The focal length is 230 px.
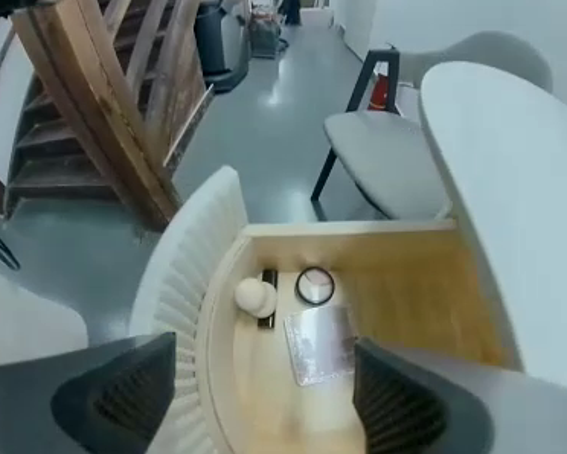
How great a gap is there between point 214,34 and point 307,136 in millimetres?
1009

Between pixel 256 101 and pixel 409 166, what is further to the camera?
pixel 256 101

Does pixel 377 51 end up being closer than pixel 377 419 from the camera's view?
No

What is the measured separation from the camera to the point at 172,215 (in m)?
0.93

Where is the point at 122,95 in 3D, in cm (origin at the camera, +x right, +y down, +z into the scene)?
(-45.9, -38.4, 51.9)

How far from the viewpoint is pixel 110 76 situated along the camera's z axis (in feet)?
1.49

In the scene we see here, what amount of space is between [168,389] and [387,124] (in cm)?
82.0

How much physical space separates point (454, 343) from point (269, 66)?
8.311ft

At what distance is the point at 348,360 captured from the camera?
0.828ft

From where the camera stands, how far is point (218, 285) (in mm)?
205

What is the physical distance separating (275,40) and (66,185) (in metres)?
2.28

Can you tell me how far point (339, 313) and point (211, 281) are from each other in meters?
0.17

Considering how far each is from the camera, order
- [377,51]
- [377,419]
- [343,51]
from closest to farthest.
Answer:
[377,419], [377,51], [343,51]

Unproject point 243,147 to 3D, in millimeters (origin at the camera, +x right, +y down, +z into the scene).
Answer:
(-235, -474, 1301)

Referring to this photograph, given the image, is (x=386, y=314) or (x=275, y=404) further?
(x=386, y=314)

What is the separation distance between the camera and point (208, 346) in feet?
0.58

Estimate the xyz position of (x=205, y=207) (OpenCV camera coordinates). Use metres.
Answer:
(-0.059, -0.014, 0.166)

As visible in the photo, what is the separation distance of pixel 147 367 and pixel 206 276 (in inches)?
5.32

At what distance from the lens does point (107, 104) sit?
18.43 inches

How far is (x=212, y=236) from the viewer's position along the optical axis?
186mm

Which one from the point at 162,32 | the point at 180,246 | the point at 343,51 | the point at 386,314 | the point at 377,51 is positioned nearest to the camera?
the point at 180,246

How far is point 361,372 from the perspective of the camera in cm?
8.0

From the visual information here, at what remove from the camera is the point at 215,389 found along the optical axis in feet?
0.55
